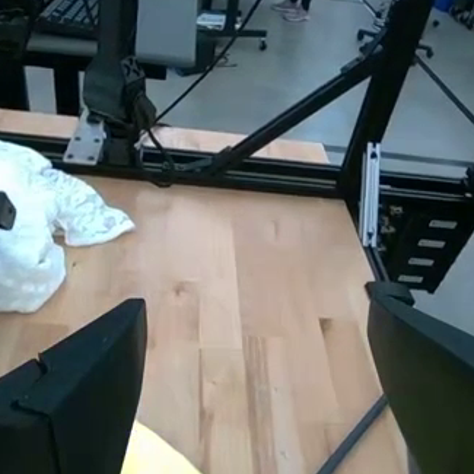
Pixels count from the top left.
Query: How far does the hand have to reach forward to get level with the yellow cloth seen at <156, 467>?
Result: approx. 189 mm
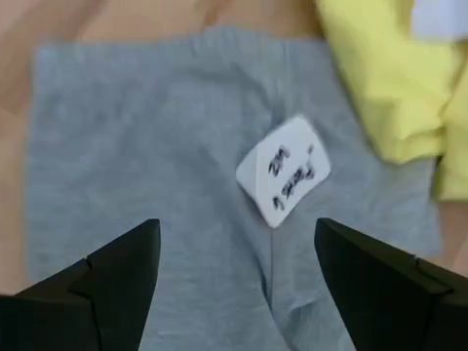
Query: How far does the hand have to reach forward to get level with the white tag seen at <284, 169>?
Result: approx. 43 mm
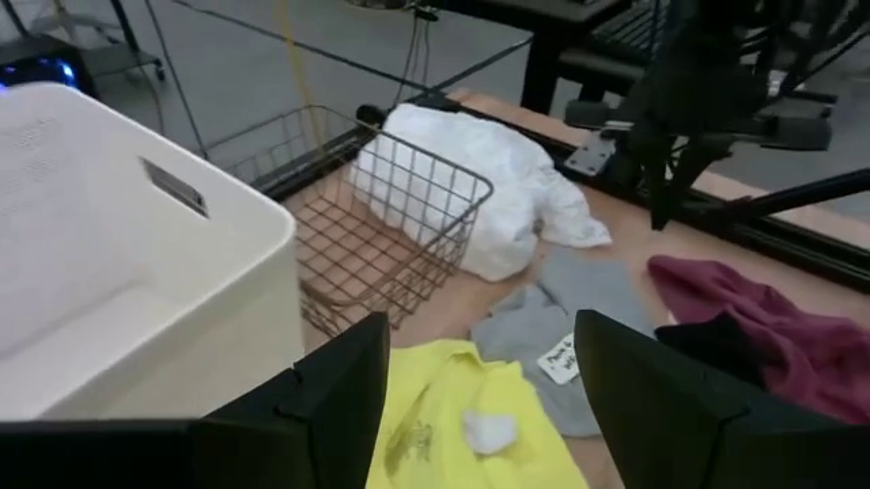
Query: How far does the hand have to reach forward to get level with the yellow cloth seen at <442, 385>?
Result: approx. 215 mm
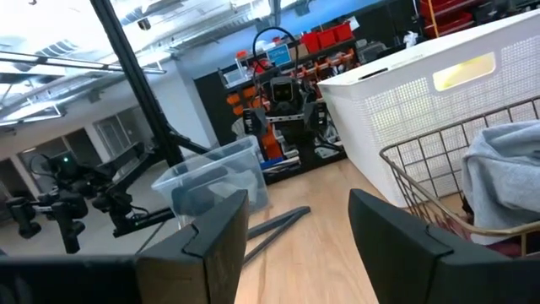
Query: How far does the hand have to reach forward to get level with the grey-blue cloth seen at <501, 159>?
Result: approx. 128 mm
